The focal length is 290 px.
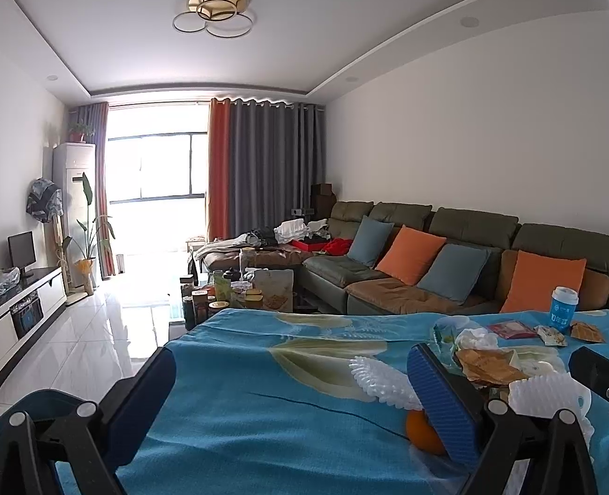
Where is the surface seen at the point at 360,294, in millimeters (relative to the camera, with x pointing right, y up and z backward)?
(329, -272, -1642)

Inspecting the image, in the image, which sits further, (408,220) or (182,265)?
(182,265)

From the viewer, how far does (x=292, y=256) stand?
2.315m

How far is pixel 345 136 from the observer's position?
311.6cm

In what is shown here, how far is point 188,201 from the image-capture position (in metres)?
3.538

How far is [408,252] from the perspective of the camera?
70.73 inches

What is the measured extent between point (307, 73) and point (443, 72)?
1.522 meters

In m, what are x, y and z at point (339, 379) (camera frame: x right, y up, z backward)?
(0.038, -0.137, -0.278)

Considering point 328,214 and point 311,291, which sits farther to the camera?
point 328,214

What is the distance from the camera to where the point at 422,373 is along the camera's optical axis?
9.4 centimetres

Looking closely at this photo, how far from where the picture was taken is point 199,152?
332.4cm

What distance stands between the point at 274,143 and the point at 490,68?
256.2cm

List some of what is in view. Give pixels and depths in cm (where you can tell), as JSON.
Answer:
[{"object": "blue bin", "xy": [29, 410]}, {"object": "cluttered coffee table", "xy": [235, 292], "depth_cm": 113.1}]

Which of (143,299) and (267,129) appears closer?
(143,299)

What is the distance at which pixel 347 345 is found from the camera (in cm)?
35.2

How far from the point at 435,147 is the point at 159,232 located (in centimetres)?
330.1

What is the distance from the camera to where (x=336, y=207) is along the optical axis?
3017mm

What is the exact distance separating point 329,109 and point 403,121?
4.554 ft
